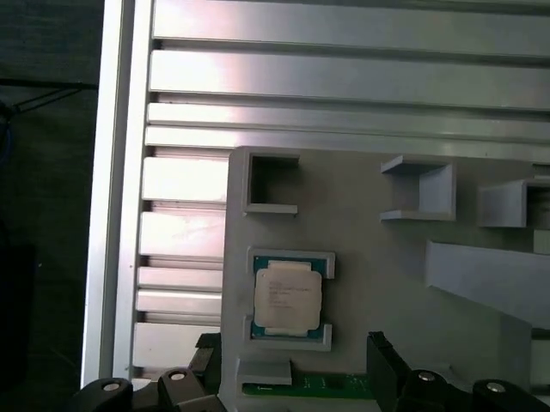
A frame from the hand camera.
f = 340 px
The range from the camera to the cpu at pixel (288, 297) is 22.2 centimetres.
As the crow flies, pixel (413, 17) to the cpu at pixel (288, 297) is 22.3 centimetres.
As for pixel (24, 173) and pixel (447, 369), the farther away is pixel (24, 173).
